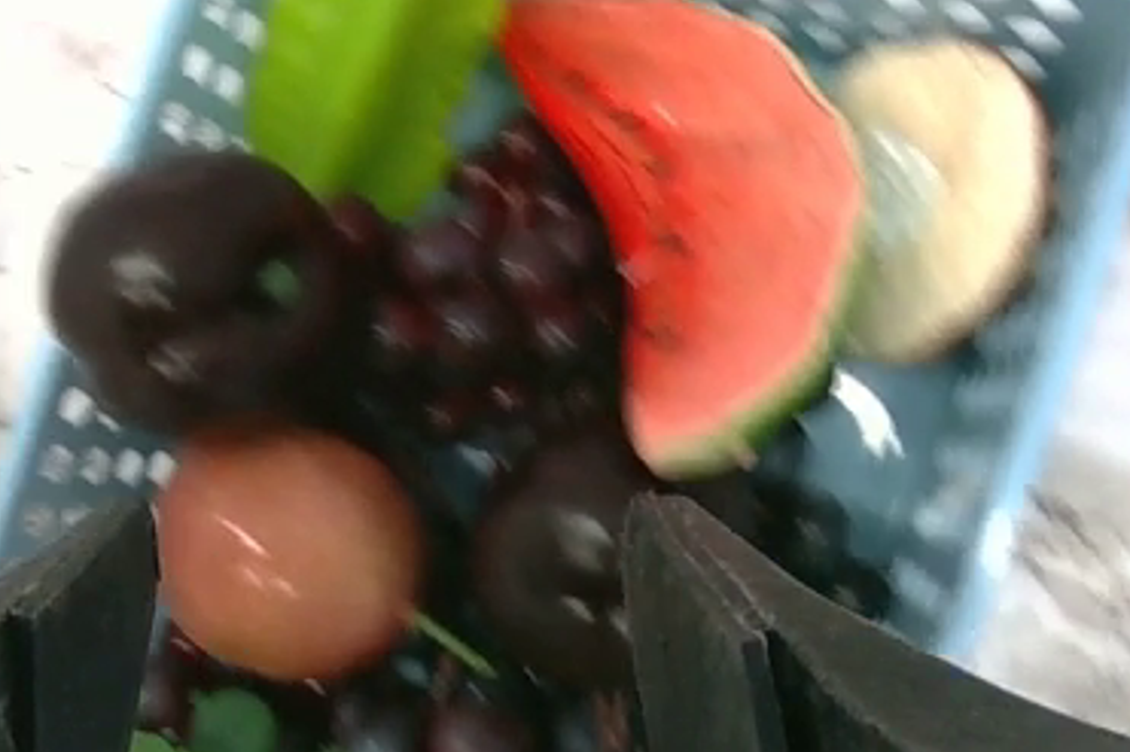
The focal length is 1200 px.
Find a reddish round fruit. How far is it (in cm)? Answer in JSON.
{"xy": [281, 549], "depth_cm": 26.0}
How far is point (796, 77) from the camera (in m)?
0.279
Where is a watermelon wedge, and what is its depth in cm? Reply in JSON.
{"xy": [699, 214], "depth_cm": 26.3}
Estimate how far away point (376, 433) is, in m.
0.296
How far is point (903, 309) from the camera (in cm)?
26.1
